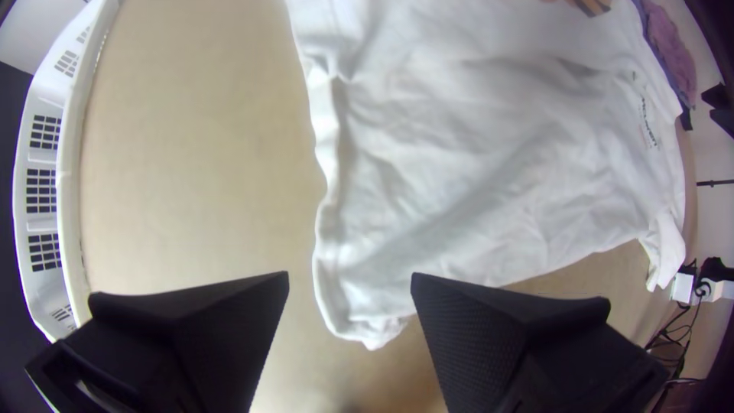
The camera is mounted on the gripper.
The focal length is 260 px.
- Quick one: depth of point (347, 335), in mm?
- 171 mm
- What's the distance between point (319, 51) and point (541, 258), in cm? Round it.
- 24 cm
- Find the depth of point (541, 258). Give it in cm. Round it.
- 17 cm
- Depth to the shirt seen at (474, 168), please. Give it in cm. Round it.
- 17 cm
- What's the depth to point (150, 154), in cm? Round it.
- 17 cm
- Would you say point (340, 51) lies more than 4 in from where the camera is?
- yes
